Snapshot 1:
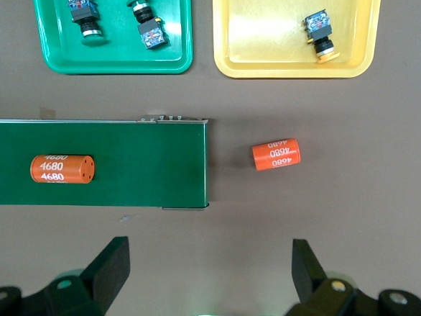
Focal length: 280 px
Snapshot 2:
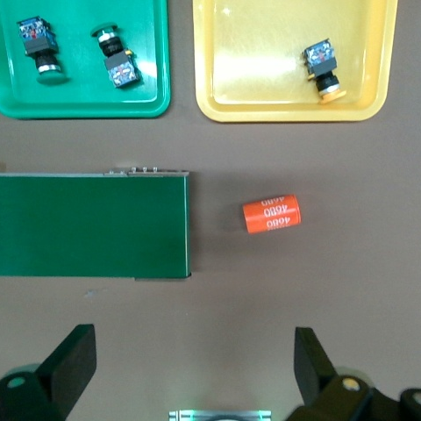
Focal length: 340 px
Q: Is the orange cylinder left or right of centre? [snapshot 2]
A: right
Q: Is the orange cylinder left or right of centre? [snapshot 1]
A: left
